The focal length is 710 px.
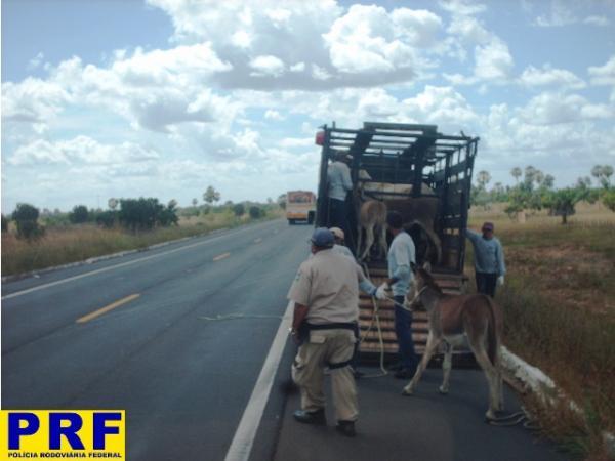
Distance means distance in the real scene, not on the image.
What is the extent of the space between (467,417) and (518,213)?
63089 mm

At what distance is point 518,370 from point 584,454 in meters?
3.02

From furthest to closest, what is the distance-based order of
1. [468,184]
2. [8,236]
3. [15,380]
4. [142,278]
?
[8,236] > [142,278] > [468,184] > [15,380]

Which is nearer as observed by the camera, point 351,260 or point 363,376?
point 351,260

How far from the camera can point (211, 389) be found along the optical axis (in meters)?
8.45

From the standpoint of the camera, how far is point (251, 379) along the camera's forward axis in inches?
351

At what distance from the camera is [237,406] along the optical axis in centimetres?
773

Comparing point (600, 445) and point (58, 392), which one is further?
point (58, 392)

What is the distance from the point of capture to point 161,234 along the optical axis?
45344 millimetres

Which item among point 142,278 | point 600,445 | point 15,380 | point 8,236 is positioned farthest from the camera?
point 8,236

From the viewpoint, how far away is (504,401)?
807 centimetres

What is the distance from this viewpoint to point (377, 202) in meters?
12.0

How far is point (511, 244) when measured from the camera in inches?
1324

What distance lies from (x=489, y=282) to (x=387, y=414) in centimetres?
499

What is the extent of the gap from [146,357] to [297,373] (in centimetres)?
382

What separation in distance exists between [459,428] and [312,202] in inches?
2241

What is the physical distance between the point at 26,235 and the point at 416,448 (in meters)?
34.0

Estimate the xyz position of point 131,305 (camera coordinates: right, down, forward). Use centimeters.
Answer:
(-380, 163, 1532)

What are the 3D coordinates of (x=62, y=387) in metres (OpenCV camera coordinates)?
(-2.95, 1.89, 8.52)

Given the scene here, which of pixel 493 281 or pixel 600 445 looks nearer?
pixel 600 445

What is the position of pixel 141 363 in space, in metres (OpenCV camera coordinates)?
(-2.30, 1.85, 9.87)

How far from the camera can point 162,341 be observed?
11375mm

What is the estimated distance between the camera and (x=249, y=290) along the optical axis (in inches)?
698
